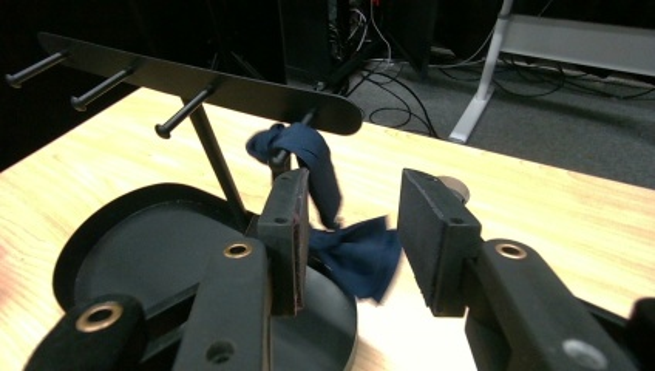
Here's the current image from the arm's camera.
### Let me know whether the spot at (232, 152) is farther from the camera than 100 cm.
No

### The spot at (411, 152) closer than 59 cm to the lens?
Yes

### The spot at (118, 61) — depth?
21.4 cm

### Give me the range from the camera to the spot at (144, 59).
20.2 cm

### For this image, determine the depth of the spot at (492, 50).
138.2 cm

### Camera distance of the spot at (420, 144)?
42.0 cm

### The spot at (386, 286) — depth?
19.8 cm

